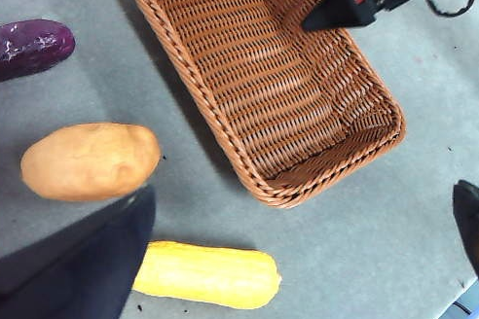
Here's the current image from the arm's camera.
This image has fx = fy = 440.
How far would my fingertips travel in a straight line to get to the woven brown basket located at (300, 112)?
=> 0.344m
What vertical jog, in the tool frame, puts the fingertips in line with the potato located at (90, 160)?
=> down: 0.072m
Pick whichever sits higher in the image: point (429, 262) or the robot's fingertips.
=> the robot's fingertips
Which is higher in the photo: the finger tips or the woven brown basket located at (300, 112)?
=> the woven brown basket located at (300, 112)
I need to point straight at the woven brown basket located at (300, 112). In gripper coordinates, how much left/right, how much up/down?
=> left: 0.006m, then down: 0.099m
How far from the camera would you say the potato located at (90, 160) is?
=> 0.312m
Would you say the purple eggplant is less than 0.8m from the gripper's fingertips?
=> yes
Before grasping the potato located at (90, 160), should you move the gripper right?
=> no
